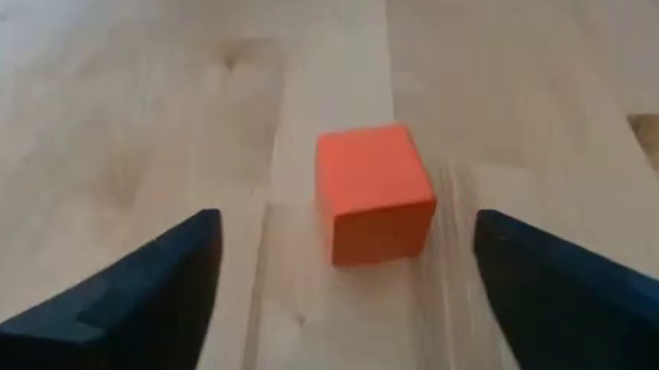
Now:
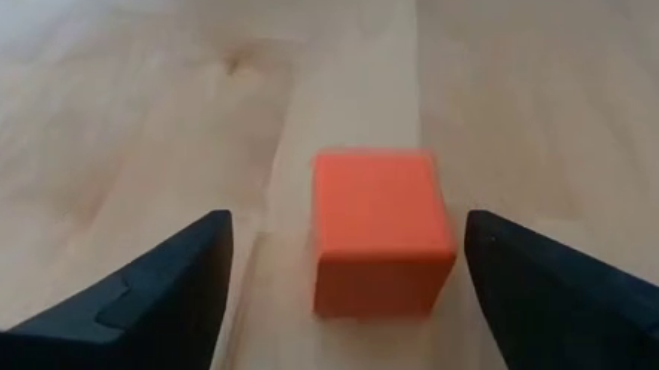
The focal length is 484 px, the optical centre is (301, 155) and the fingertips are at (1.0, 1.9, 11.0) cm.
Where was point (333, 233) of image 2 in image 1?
[336, 198]
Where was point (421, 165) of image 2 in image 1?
[402, 135]
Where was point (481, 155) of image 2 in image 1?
[446, 118]
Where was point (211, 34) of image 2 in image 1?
[206, 37]
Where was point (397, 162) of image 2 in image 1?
[382, 135]
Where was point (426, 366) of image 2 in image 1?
[415, 290]
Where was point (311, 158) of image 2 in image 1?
[312, 139]
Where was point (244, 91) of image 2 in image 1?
[243, 86]
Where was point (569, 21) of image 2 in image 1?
out of view
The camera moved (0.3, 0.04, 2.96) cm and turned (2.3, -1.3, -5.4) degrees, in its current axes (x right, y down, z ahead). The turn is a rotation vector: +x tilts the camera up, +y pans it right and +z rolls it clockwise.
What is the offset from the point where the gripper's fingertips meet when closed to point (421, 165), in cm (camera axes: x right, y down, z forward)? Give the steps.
Same point in image 1: (402, 135)
Lens distortion: small
Corrected for the turn = (402, 135) rotated by (-2.3, 1.3, 5.4) degrees = (414, 165)
Shift in x = 414 - 421 = -7 px, too small to triangulate
Depth by eye ≈ 10.6 cm
Right of the camera = (x - centre x) * depth / focal length = (421 - 301) * 10.6 / 484 = 2.6 cm
Down from the camera = (y - centre y) * depth / focal length = (165 - 155) * 10.6 / 484 = 0.2 cm
From the fingertips = (right, down, depth) - fingertips = (2.6, 0.2, 10.6) - (1.0, 1.9, 11.0) = (1.6, -1.7, -0.4) cm
Between the fingers? maybe
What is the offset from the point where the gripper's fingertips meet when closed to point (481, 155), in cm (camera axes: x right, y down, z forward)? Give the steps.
Same point in image 1: (446, 118)
Lens distortion: small
Corrected for the turn = (446, 118) rotated by (-2.3, 1.3, 5.4) degrees = (460, 152)
Shift in x = 460 - 481 = -21 px
Pixels from centre = 460 - 301 = 159 px
Depth = (focal length * move right - pixels from centre * move ahead) / shift = (484 * 0.3 - 159 * 2.96) / (-21) = (145.2 - 470.64) / (-21) = -325.44 / (-21) = 15.5 cm
Right of the camera = (x - centre x) * depth / focal length = (481 - 301) * 15.5 / 484 = 5.8 cm
Down from the camera = (y - centre y) * depth / focal length = (155 - 155) * 15.5 / 484 = 0.0 cm
From the fingertips = (right, down, depth) - fingertips = (5.8, 0.0, 15.5) - (1.0, 1.9, 11.0) = (4.8, -1.9, 4.5) cm
Between the fingers? no
